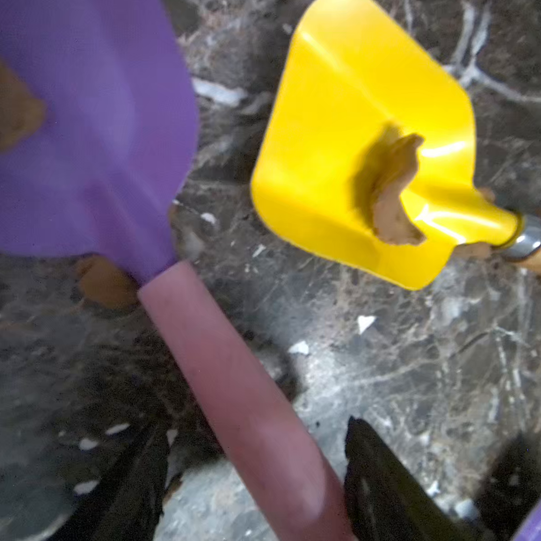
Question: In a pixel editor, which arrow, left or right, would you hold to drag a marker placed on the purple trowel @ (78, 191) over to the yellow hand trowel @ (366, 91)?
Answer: Right.

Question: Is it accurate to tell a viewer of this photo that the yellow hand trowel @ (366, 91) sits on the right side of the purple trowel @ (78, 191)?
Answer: Yes.

